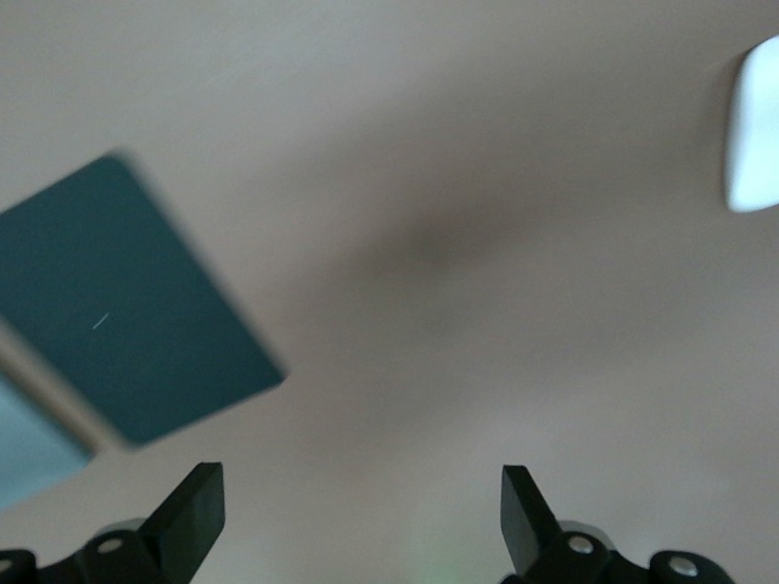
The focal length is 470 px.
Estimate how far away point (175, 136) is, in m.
0.301
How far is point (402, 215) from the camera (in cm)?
33.4
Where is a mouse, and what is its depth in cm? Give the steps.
Location: (755, 128)
Opposite edges: (751, 50), (751, 211)
Apparent size = 211 - 50 = 161 px
Real size ~ 10.8 cm
Distance = focal length * real size / apparent size = 470 * 10.8 / 161 = 31.5 cm
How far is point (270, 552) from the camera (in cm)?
48.2
